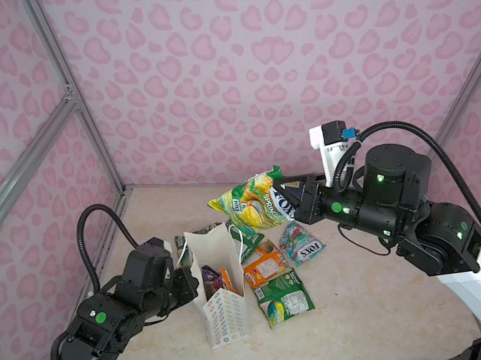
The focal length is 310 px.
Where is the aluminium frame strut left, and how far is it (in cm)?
(66, 102), 90.2 cm
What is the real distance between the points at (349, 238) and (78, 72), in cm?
99.3
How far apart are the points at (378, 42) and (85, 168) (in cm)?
98.3
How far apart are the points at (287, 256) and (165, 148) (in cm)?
57.9
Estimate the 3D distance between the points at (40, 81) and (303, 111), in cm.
75.8
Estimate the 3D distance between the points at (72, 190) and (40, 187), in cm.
14.2
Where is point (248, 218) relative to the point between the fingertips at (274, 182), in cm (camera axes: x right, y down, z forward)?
-4.6, 6.1, 4.4
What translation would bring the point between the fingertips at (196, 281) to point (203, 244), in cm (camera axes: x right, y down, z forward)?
0.2, -7.6, 7.7
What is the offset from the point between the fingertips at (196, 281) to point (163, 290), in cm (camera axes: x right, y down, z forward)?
-3.4, -1.7, -14.5
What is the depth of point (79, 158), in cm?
100.7
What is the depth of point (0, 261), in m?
0.694
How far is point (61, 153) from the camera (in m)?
0.917
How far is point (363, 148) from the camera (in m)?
1.151
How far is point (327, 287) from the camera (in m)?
0.954
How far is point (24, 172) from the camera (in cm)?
71.1
